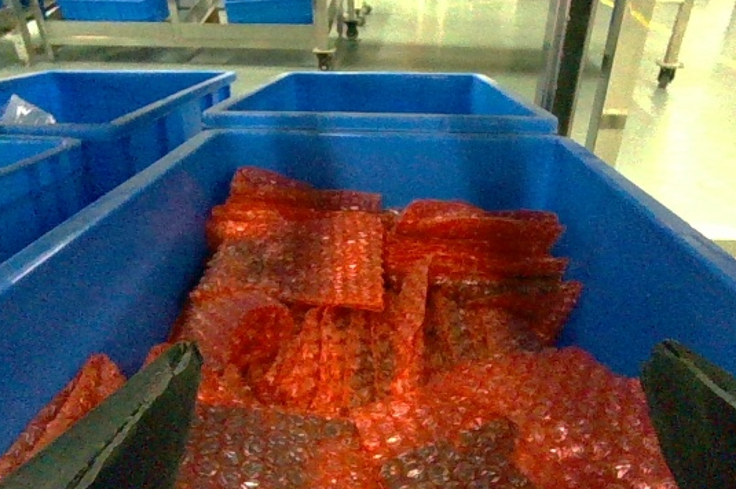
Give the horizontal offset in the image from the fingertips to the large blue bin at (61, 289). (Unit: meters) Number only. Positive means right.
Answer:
-0.163
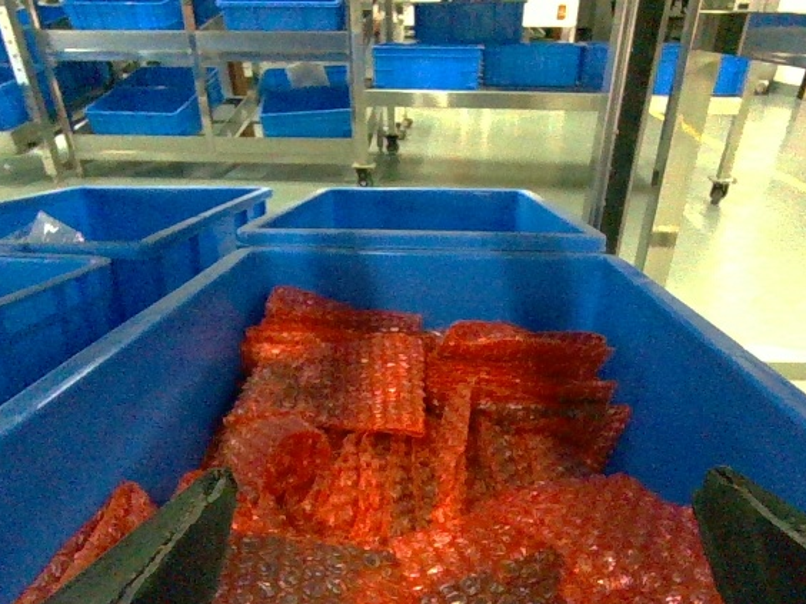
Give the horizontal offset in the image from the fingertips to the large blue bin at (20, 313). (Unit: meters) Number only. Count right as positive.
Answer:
-0.291
